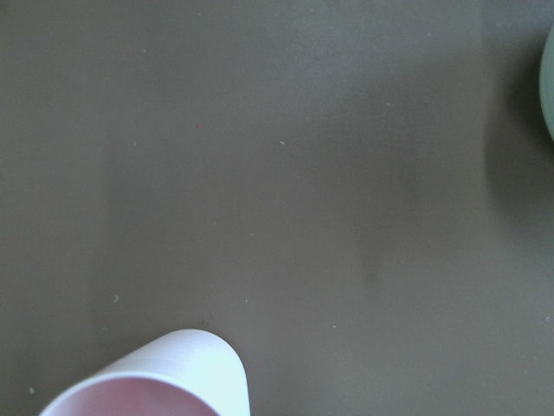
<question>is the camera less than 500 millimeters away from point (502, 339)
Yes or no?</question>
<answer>Yes.</answer>
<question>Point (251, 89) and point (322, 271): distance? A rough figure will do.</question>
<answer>103 millimeters.</answer>
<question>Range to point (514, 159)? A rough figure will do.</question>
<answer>209 millimeters.</answer>
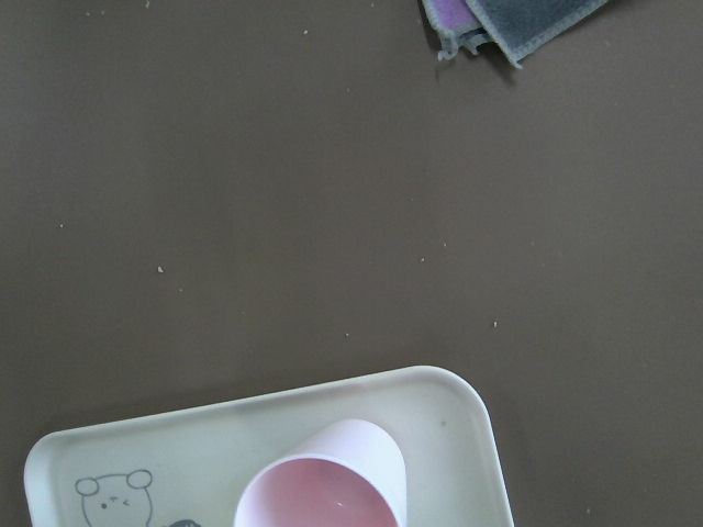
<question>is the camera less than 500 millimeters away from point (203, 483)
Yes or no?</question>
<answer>Yes.</answer>
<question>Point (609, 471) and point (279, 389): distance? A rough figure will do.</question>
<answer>188 millimeters.</answer>
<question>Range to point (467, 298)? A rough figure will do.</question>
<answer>283 millimeters.</answer>
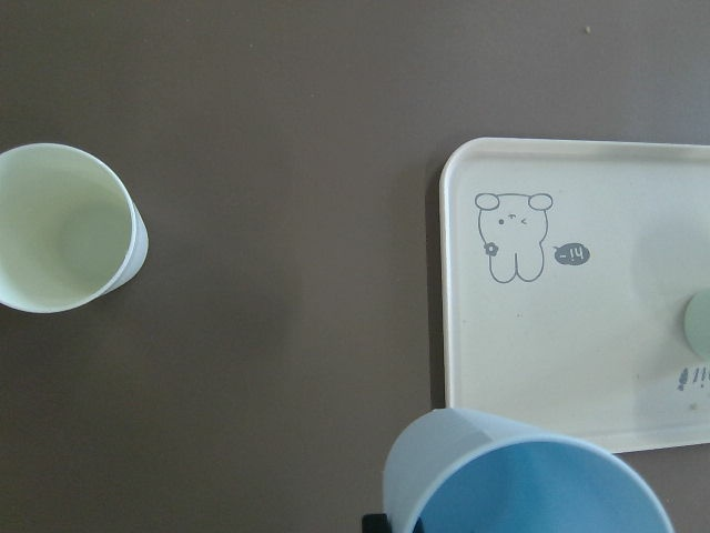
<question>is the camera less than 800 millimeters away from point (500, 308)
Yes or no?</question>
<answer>Yes.</answer>
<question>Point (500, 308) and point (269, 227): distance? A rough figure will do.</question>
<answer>169 millimeters.</answer>
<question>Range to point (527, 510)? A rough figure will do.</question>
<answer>213 millimeters.</answer>
